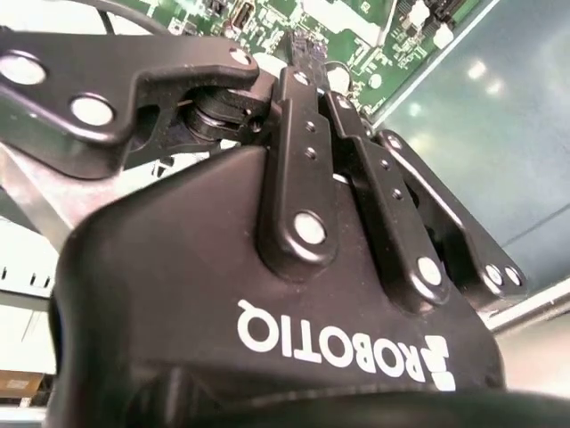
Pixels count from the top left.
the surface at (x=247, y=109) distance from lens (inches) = 4.8
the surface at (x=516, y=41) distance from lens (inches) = 6.5
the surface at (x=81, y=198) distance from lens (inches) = 2.9
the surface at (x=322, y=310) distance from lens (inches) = 2.8
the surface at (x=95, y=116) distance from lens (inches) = 2.9
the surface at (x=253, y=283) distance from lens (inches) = 2.6
